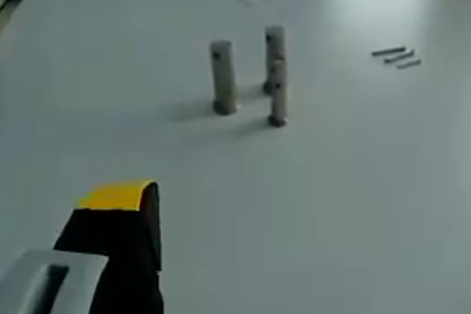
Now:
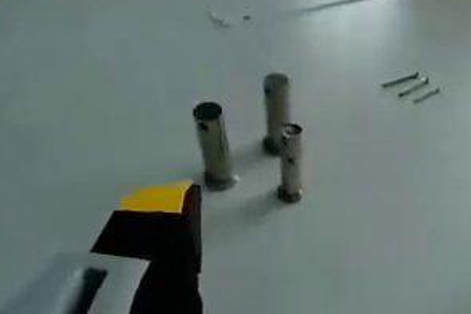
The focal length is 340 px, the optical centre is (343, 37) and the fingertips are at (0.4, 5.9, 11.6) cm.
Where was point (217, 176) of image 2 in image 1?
[224, 105]
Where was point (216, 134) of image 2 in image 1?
[224, 64]
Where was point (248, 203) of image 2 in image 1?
[244, 125]
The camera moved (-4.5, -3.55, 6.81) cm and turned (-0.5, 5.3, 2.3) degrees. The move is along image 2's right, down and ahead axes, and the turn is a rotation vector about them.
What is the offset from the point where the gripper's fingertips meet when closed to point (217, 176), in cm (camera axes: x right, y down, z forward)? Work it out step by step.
Same point in image 1: (224, 105)
Lens distortion: too large to triangulate
Estimated depth ≈ 21.1 cm
Right of the camera ≈ -8.8 cm
Down from the camera ≈ 9.7 cm
From the fingertips = (right, down, depth) - fingertips = (-8.8, 9.7, 21.1) - (0.4, 5.9, 11.6) = (-9.2, 3.8, 9.5) cm
Would closing now pinch that exact spot? no
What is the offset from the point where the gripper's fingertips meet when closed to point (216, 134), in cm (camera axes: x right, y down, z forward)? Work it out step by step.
Same point in image 1: (224, 64)
Lens distortion: too large to triangulate
Estimated depth ≈ 19.6 cm
Right of the camera ≈ -8.0 cm
Down from the camera ≈ 6.1 cm
From the fingertips = (right, down, depth) - fingertips = (-8.0, 6.1, 19.6) - (0.4, 5.9, 11.6) = (-8.4, 0.2, 8.0) cm
Would closing now pinch that exact spot? no
